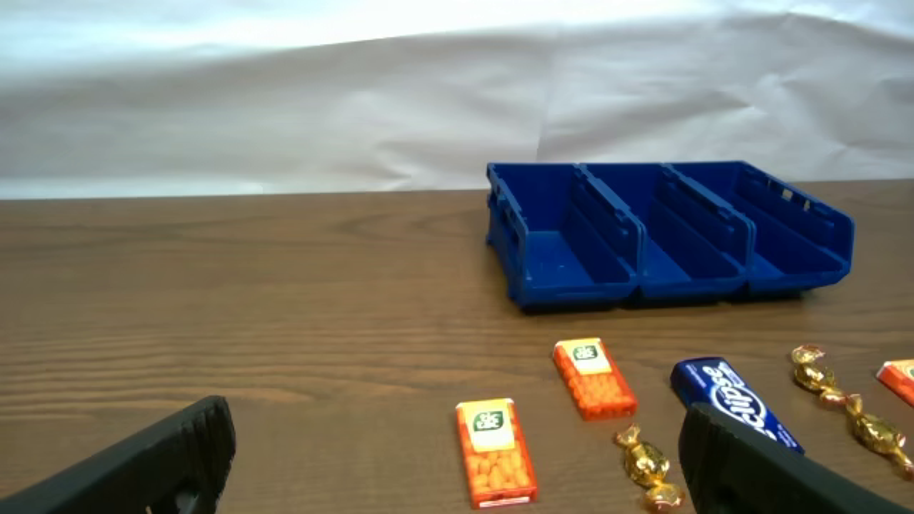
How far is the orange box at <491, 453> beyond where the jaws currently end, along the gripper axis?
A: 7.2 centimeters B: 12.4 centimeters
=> B
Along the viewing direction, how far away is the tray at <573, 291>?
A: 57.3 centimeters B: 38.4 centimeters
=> B
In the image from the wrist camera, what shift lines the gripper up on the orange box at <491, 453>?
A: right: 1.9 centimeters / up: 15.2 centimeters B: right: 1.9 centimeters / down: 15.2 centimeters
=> B
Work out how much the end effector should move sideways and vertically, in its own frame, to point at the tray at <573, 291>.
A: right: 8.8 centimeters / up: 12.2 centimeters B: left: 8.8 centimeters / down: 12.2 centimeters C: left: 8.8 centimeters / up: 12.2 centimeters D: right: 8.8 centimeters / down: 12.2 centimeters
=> D
